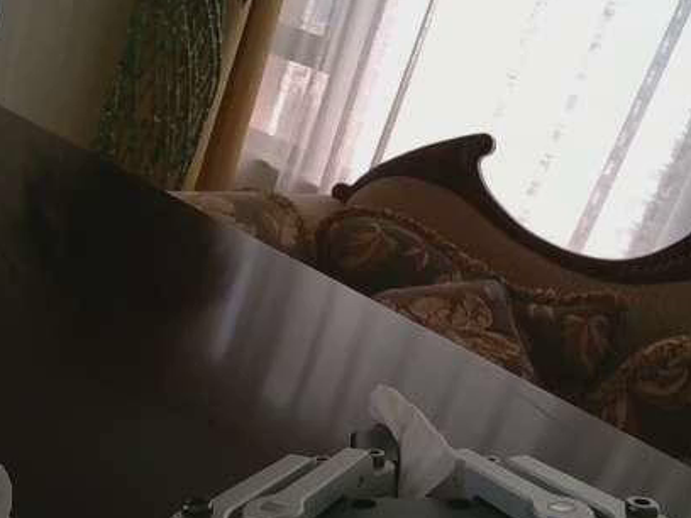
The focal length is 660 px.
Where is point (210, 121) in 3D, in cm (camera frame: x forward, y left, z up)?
(264.0, 52.6, 54.0)

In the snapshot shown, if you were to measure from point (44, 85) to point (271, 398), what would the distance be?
2.645 m

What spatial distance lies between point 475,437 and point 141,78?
197.3 centimetres

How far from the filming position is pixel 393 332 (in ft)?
1.312

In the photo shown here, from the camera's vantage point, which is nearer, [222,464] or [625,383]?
[222,464]

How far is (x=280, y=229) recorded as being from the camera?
4.799 ft

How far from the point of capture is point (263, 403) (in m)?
0.275

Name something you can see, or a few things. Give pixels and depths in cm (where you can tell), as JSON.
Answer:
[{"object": "white paper wad", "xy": [403, 434]}, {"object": "tabletop", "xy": [83, 303], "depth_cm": 30.8}]

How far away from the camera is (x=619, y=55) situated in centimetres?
202.2

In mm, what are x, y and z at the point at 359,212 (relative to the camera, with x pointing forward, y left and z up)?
(1577, -35, 109)

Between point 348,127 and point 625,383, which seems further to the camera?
point 348,127

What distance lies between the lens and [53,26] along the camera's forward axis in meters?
2.495

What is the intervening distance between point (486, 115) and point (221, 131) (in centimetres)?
106.4

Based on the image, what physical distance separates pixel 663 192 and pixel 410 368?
1.894 m

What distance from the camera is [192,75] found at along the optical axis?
2059 millimetres

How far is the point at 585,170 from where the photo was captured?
209.5 cm

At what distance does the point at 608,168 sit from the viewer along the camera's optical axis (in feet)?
6.761

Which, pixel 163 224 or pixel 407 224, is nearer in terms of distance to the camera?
pixel 163 224
